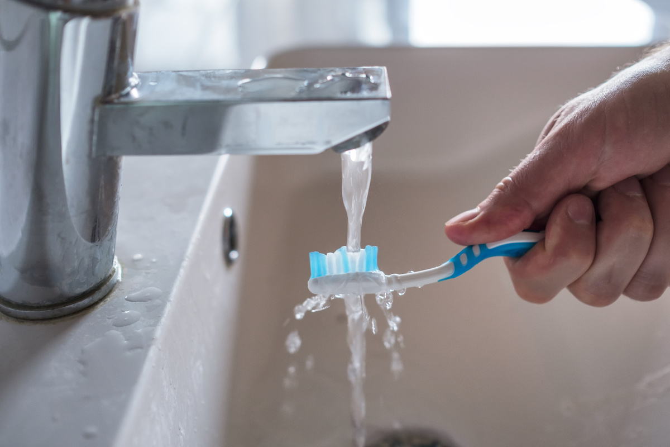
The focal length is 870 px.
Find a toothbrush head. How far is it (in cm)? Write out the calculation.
Position in the image: (345, 272)
Edge pixels: (311, 272), (383, 272)
Apparent size = 383 - 311 = 72 px
Real size: about 2.9 cm
Distance = focal length * real size / apparent size = 870 * 2.9 / 72 = 35.0 cm
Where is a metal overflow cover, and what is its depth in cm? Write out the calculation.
Position in the image: (230, 237)
Edge pixels: (228, 208), (231, 265)
Apparent size = sqrt((231 - 228)^2 + (265 - 208)^2) = 57 px
Real size: about 2.8 cm
Distance = focal length * real size / apparent size = 870 * 2.8 / 57 = 42.7 cm
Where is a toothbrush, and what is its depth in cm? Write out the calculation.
Position in the image: (376, 281)
Edge pixels: (307, 283), (542, 237)
Apparent size = sqrt((542 - 307)^2 + (283 - 237)^2) = 239 px
Real size: about 9.8 cm
Distance = focal length * real size / apparent size = 870 * 9.8 / 239 = 35.7 cm
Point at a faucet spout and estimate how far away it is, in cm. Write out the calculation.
Position in the image: (244, 111)
Edge pixels: (96, 121), (389, 103)
Apparent size = sqrt((389 - 96)^2 + (121 - 103)^2) = 294 px
Real size: about 9.6 cm
Distance = focal length * real size / apparent size = 870 * 9.6 / 294 = 28.4 cm
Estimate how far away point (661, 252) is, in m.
0.40
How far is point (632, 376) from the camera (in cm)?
41.7
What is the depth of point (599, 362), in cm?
42.6
